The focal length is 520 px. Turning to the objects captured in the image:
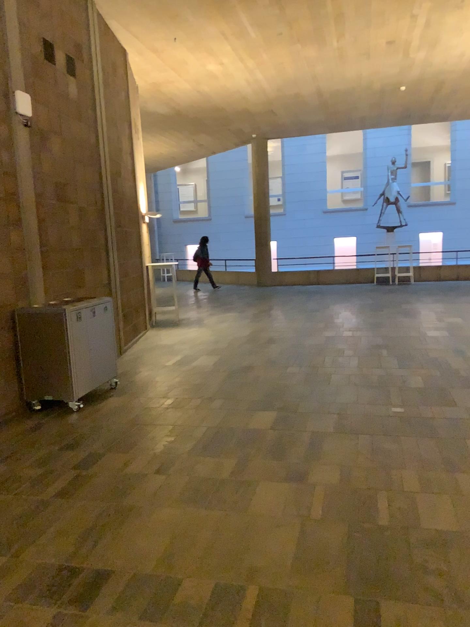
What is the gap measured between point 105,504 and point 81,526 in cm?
25

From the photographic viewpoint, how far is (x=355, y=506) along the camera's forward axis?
2.96 metres

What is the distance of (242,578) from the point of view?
2385 mm

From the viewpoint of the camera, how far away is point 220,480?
338 cm

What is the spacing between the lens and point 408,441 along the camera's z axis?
3.85m

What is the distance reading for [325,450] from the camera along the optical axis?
12.3 feet

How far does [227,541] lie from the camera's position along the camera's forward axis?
8.81 feet

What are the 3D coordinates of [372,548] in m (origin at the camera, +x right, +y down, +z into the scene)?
(0.68, 1.19, 2.56)

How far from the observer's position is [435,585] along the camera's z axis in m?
2.28

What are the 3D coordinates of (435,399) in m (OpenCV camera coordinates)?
(1.81, 0.83, 4.65)

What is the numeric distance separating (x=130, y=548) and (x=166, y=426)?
174 centimetres

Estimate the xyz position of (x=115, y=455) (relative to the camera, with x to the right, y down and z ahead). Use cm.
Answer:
(-88, 110, 384)

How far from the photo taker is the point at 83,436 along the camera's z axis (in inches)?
168

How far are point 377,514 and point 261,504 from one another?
0.65m

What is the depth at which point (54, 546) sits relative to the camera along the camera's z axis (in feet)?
8.89
